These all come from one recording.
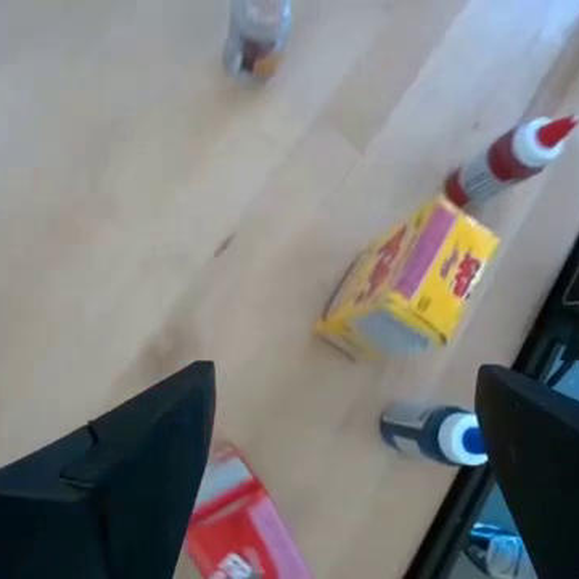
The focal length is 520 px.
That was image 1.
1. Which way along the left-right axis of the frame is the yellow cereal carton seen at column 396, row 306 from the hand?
Right
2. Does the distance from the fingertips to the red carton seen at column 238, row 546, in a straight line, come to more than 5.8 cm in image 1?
Yes
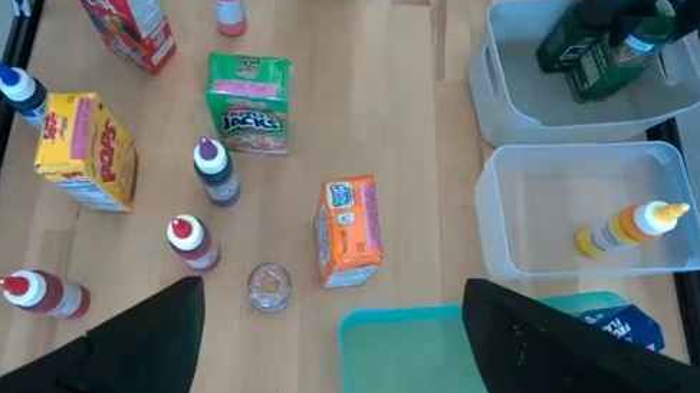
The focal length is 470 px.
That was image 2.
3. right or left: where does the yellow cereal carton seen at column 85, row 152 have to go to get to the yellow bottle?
Right
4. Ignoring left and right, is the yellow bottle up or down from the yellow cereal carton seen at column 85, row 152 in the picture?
Down
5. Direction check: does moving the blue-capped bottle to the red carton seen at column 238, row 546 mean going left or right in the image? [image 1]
Left
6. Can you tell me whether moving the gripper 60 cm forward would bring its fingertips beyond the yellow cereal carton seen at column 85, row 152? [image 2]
Yes
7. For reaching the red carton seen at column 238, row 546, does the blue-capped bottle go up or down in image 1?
Down
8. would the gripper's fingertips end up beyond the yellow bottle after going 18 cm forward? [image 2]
No
